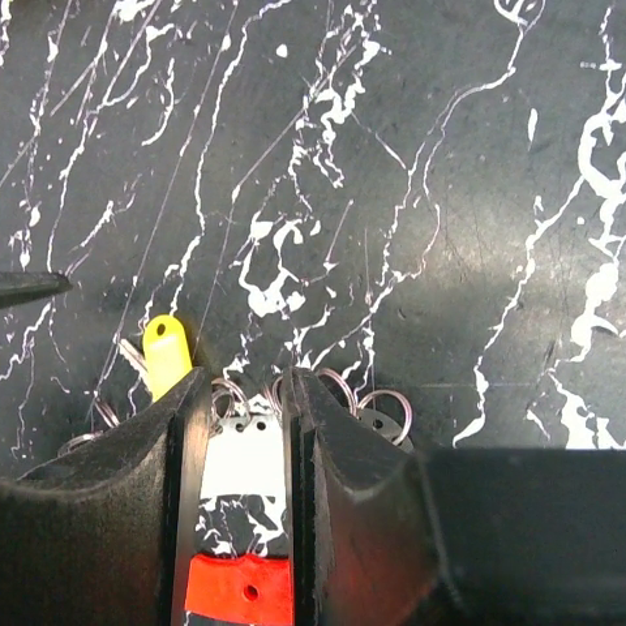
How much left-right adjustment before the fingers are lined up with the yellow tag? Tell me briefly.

3.9 centimeters to the left.

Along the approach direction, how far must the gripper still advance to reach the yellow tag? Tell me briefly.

About 5.2 centimeters, forward only.

